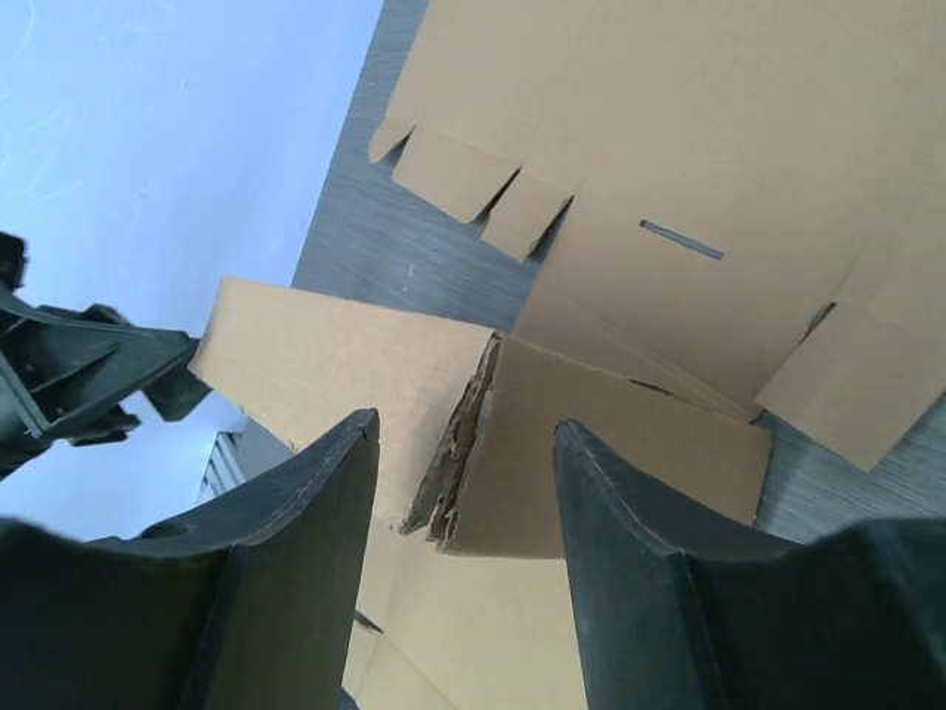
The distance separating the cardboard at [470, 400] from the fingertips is 0.7cm.
